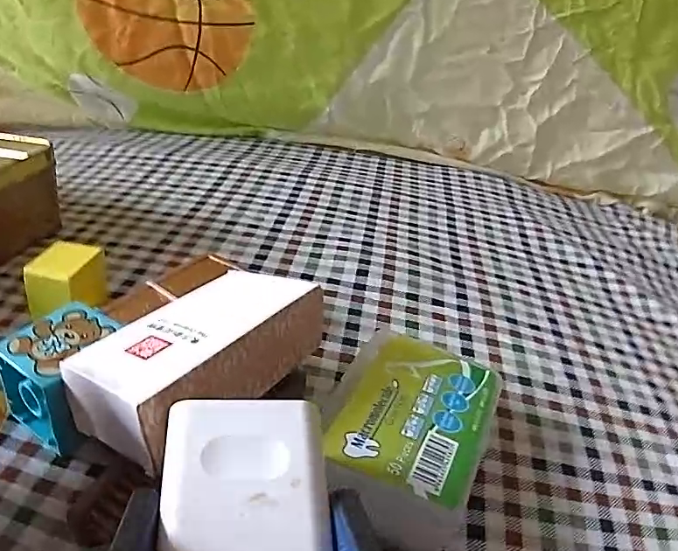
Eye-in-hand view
is pixel (60, 464) more distant from the lens than pixel (504, 149)
Reply YES or NO. -> NO
the depth at pixel (493, 233), in inches? -> around 14.7 in
In this image, which is closer: pixel (626, 413) or pixel (168, 54)? -> pixel (626, 413)
How far away does pixel (643, 440) sit from the point where this was shot, in inches? -> around 8.2 in
